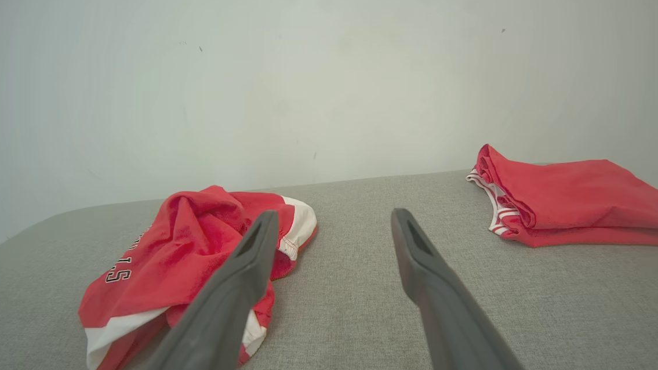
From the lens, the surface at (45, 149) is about 0.730 m away.
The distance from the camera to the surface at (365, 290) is 0.250 m.
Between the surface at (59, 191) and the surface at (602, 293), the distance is 1.123 m.
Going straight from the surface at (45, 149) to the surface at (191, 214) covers 0.794 m.
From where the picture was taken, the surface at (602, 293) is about 0.206 m away.
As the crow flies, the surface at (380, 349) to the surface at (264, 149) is 0.528 m.
